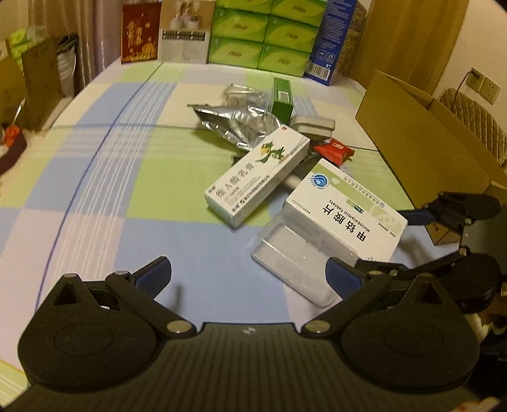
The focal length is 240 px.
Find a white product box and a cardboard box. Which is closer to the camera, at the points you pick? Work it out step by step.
White product box: at (247, 183), depth ≈ 21.9 cm
Cardboard box: at (338, 36), depth ≈ 47.0 cm
Comparison: 21.9 < 47.0
Closer: white product box
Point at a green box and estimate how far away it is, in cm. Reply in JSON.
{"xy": [231, 23], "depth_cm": 44.6}
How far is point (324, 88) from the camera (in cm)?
55.6
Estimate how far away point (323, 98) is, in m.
0.503
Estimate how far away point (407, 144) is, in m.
0.315
